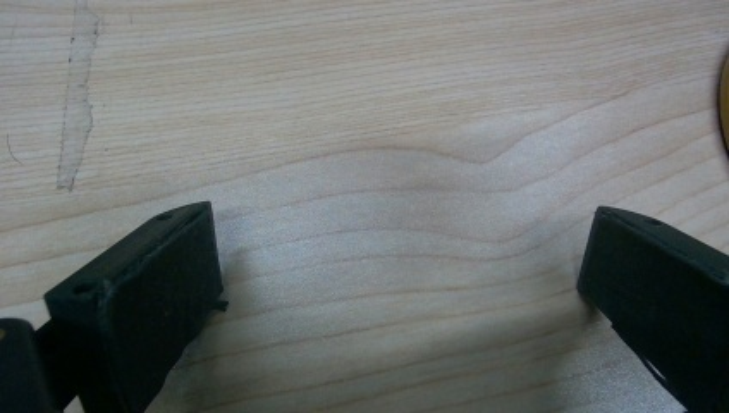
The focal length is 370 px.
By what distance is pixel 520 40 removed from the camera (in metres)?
0.139

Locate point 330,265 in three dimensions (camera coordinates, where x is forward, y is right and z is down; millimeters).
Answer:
(104, -9, 16)

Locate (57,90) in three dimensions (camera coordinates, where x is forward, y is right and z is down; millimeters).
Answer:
(127, -105, -40)

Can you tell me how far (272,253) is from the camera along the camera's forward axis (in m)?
0.106

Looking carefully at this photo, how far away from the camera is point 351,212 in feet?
0.361

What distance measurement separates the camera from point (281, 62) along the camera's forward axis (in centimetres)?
13.3

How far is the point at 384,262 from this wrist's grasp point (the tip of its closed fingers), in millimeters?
14

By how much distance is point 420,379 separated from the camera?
9.0 cm

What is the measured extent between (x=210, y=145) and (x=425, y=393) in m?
0.096

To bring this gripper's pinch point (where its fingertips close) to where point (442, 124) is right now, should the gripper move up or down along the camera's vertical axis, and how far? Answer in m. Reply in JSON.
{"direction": "up", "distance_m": 0.034}

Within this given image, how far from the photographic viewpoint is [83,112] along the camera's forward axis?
0.404ft

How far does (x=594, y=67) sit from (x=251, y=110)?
0.122m

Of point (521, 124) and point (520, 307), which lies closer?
point (520, 307)

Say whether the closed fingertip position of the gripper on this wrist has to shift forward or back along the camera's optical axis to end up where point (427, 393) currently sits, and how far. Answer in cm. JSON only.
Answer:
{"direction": "back", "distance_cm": 2.4}

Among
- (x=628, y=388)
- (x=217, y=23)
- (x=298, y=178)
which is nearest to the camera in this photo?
(x=628, y=388)

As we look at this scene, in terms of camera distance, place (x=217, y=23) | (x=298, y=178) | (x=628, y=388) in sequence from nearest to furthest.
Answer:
1. (x=628, y=388)
2. (x=298, y=178)
3. (x=217, y=23)

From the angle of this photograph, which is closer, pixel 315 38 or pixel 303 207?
pixel 303 207

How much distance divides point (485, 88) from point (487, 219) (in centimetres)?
4.9

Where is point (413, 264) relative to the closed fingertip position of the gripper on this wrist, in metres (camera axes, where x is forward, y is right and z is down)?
(-0.011, 0.004, 0.008)

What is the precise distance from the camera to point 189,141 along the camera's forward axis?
12.0 centimetres

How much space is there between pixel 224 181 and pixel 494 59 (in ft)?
0.338

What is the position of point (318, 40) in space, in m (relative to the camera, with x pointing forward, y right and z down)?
(0.138, -0.017, -0.062)

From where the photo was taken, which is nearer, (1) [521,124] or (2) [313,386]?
(2) [313,386]

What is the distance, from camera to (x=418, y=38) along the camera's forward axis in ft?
0.455

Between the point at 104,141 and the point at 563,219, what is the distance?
14.4 centimetres

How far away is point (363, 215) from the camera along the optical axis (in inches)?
4.32

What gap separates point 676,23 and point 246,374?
0.633 feet
